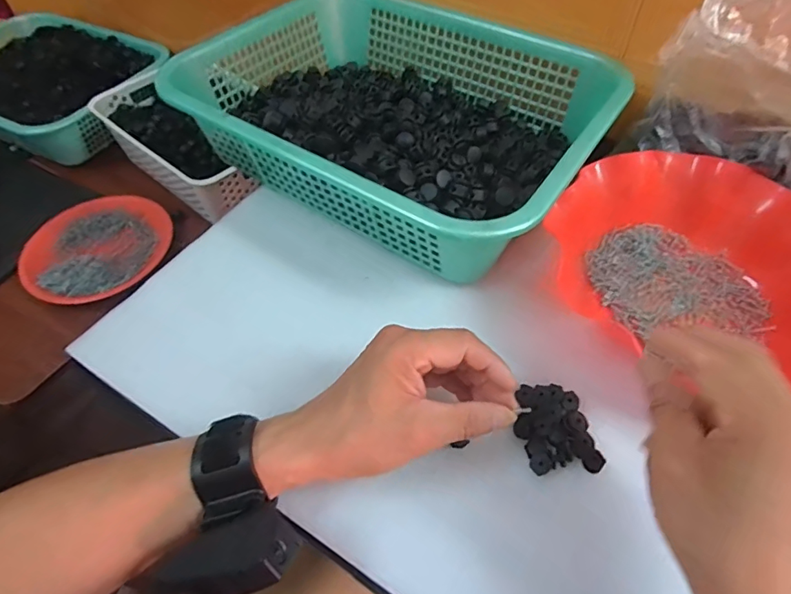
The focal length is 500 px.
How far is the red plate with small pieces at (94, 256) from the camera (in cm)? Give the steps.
Opposite edges: (19, 282), (170, 217)
Actual size ≈ 23.5 cm
Size in the image = √((170 − 19)² + (282 − 217)²) = 164 px
Distance from the camera = focal length × actual size ÷ size in the image = 500 × 23.5 ÷ 164 = 71.6 cm
